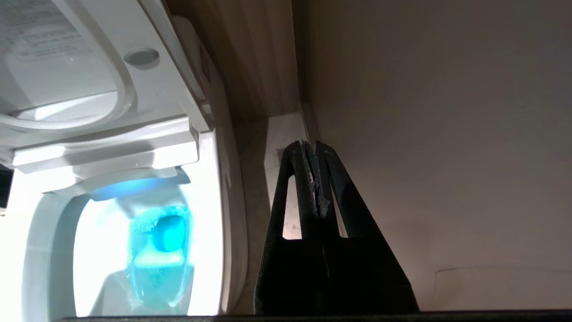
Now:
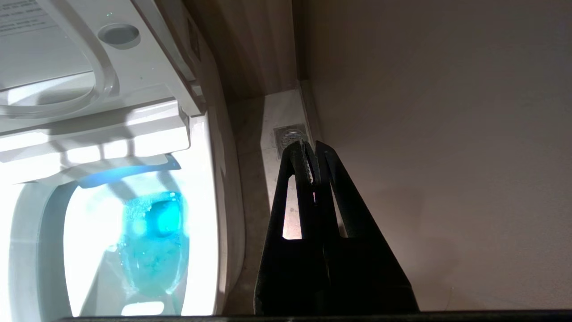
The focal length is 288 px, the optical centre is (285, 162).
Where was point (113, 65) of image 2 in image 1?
[134, 84]
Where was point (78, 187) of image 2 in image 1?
[91, 199]
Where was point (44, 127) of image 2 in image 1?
[65, 141]
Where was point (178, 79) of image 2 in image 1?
[191, 97]
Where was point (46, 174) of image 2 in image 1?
[63, 185]
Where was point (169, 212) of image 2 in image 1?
[175, 227]
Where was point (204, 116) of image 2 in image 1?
[213, 132]
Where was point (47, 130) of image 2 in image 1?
[68, 144]
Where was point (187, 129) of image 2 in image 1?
[196, 144]
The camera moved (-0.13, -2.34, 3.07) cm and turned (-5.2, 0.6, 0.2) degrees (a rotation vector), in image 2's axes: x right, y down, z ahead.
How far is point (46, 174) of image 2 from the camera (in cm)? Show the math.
Same point in image 1: (63, 185)
Lens distortion: small
With the camera's turn undone = (63, 185) rotated by (5.2, -0.6, -0.2) degrees = (59, 160)
Parallax in y = 160 − 174 = -14 px
Pixels from centre = 160 − 162 = -2 px
Depth = (focal length × move down − pixels from centre × move ahead) ÷ parallax = (288 × (-2.34) − (-2) × 3.07) ÷ (-14) = (-673.92 − (-6.14)) ÷ (-14) = -667.78 ÷ (-14) = 47.7 cm
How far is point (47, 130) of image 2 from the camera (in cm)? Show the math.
Same point in image 1: (68, 144)
Lens distortion: small
With the camera's turn undone = (68, 144) rotated by (5.2, -0.6, -0.2) degrees = (61, 118)
Parallax in x = 61 − 47 = 14 px
Pixels from centre = 61 − 285 = -224 px
Depth = (focal length × move right − pixels from centre × move ahead) ÷ parallax = (288 × (-0.13) − (-224) × 3.07) ÷ 14 = (-37.44 − (-687.68)) ÷ 14 = 650.24 ÷ 14 = 46.4 cm
